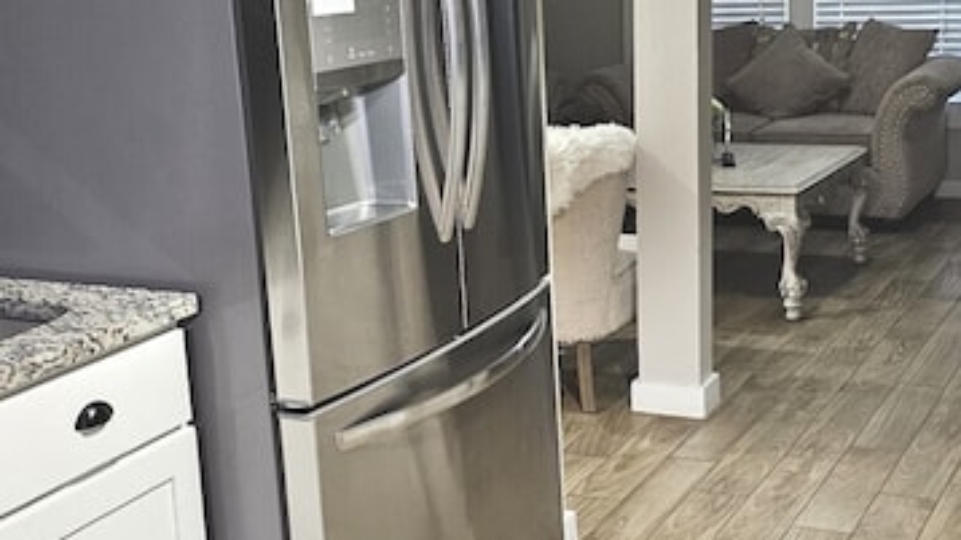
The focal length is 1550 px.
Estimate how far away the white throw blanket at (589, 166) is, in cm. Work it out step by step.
Endpoints: (556, 126), (556, 216)
Actual span ~ 24.3 cm
Span in the image = 216 - 126 = 90 px
Depth = focal length * actual span / span in the image = 1550 * 24.3 / 90 = 418.5 cm
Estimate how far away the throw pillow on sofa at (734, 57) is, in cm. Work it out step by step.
Endpoints: (765, 28), (713, 86)
Actual span ~ 39.1 cm
Span in the image = sqrt((765 - 713)**2 + (86 - 28)**2) = 78 px
Depth = focal length * actual span / span in the image = 1550 * 39.1 / 78 = 777.0 cm
